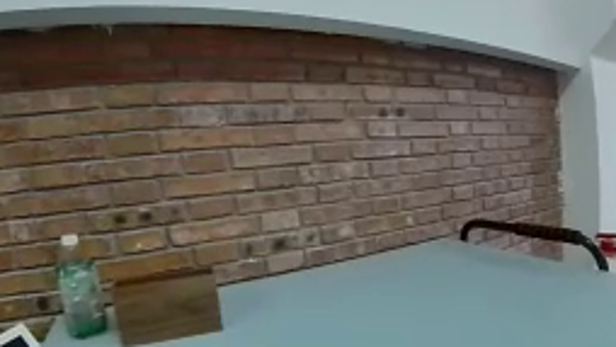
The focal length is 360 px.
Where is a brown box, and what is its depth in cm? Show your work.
Position in the image: (166, 304)
Opposite edges: (115, 315), (218, 298)
Apparent size = sqrt((218 - 115)**2 + (315 - 298)**2) = 104 px
True size ~ 18.6 cm
Distance from the camera = focal length * true size / apparent size = 360 * 18.6 / 104 = 64.4 cm
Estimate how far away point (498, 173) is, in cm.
131.8
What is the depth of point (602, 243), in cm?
115.2
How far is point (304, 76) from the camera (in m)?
0.969
